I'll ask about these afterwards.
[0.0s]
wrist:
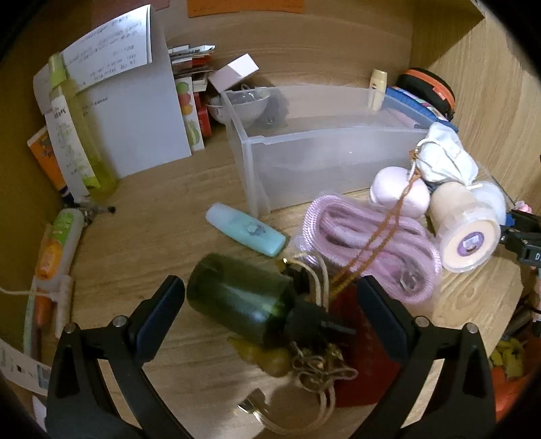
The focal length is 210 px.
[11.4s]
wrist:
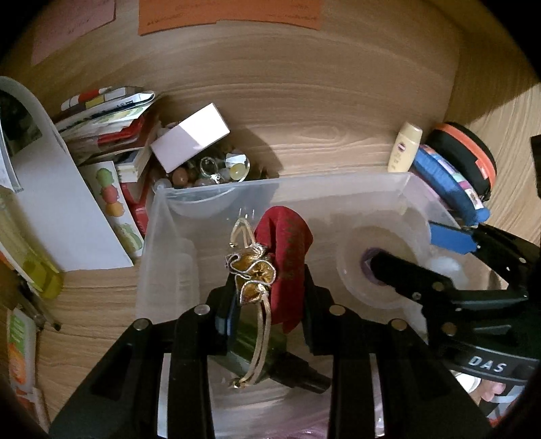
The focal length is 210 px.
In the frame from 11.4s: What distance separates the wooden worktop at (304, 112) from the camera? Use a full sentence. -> In camera coordinates, the wooden worktop at (304, 112) has a depth of 247 mm.
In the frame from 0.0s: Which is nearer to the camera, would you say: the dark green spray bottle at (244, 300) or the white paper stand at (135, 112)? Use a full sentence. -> Between the dark green spray bottle at (244, 300) and the white paper stand at (135, 112), the lens is nearest to the dark green spray bottle.
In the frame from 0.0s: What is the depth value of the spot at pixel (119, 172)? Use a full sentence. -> The camera sees the spot at pixel (119, 172) at a depth of 241 mm.
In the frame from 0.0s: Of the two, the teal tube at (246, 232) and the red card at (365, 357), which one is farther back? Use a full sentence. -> As for the teal tube at (246, 232) and the red card at (365, 357), the farther away is the teal tube.
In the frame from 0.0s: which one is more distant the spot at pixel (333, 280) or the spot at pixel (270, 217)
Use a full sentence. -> Depth comparison of the spot at pixel (333, 280) and the spot at pixel (270, 217): the farther is the spot at pixel (270, 217).
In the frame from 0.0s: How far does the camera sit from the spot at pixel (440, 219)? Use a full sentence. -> Relative to the camera, the spot at pixel (440, 219) sits at a depth of 138 mm.
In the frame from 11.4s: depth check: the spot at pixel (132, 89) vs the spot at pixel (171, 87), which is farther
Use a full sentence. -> For the spot at pixel (132, 89) versus the spot at pixel (171, 87), the deeper object is the spot at pixel (171, 87).
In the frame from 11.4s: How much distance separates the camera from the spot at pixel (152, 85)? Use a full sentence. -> The camera is separated from the spot at pixel (152, 85) by 172 mm.
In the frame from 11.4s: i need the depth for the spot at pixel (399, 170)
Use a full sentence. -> The estimated depth of the spot at pixel (399, 170) from the camera is 301 mm.
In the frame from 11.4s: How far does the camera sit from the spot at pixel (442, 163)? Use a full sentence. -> From where the picture was taken, the spot at pixel (442, 163) is about 243 mm away.
